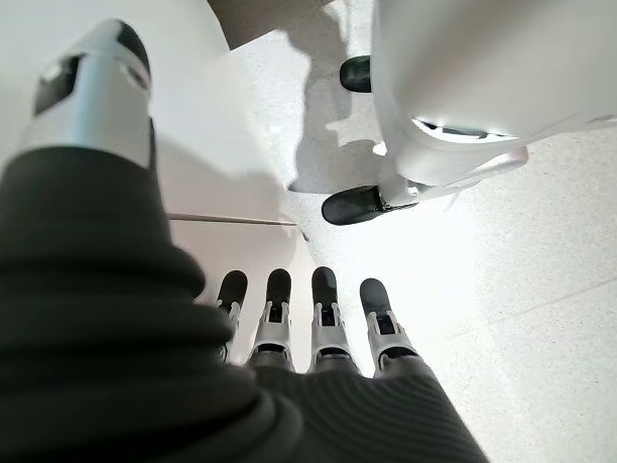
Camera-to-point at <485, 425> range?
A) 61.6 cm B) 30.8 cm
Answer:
A) 61.6 cm
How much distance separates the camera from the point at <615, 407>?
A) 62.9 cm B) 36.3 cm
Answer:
A) 62.9 cm
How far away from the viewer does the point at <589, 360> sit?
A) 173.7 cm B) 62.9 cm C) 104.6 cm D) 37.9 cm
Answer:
B) 62.9 cm
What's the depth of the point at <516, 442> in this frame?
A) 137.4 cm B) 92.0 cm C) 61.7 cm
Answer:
C) 61.7 cm
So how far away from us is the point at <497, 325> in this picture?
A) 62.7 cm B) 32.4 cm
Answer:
A) 62.7 cm
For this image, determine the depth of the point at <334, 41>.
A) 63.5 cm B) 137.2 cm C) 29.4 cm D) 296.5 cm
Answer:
A) 63.5 cm
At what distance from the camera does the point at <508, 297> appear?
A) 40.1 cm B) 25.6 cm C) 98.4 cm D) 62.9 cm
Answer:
D) 62.9 cm
